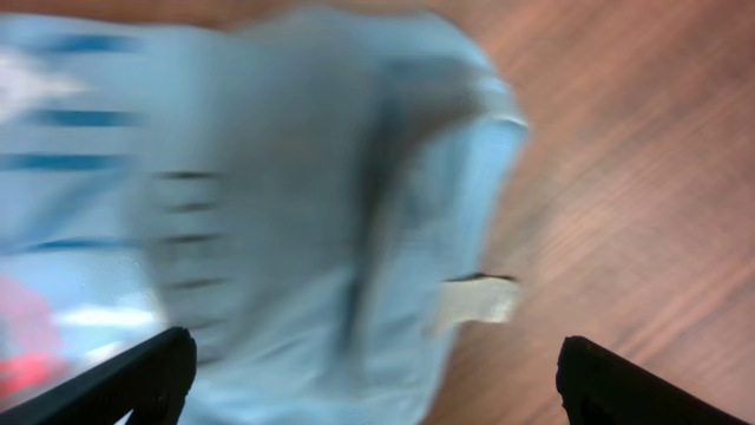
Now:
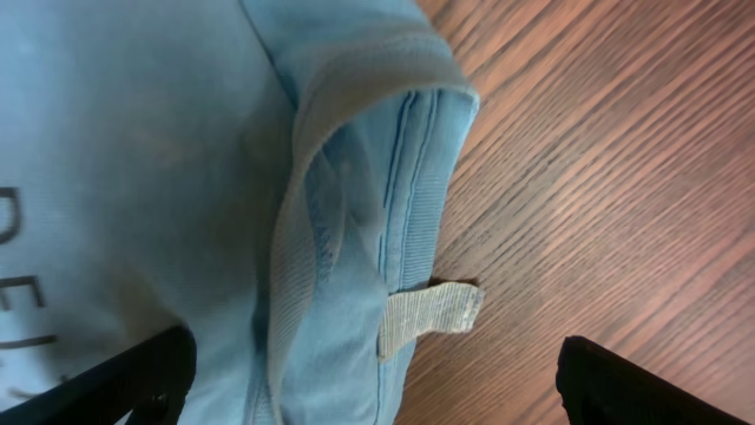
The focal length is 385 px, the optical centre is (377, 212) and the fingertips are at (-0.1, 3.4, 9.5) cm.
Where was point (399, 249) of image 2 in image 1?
[453, 246]
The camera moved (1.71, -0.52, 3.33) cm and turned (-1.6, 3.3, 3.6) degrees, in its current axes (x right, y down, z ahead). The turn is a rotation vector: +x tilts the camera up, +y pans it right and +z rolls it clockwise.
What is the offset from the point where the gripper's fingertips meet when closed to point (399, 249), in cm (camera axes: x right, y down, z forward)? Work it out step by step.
Same point in image 1: (453, 246)
Lens distortion: small
Corrected for the turn = (453, 246) rotated by (1.6, -3.3, -3.6) degrees = (432, 231)
Shift in x = 432 - 399 = 33 px
Pixels from centre = 432 - 377 = 55 px
Depth = (focal length * move right - pixels from centre * move ahead) / shift = (385 * 1.71 - 55 * 3.33) / 33 = (658.35 - 183.15) / 33 = 475.2 / 33 = 14.4 cm
Right of the camera = (x - centre x) * depth / focal length = (399 - 377) * 14.4 / 385 = 0.8 cm
Down from the camera = (y - centre y) * depth / focal length = (249 - 212) * 14.4 / 385 = 1.4 cm
Offset = (right, down, depth) - fingertips = (0.8, 1.4, 14.4) - (-0.1, 3.4, 9.5) = (0.9, -2.0, 4.9) cm
Between the fingers? no
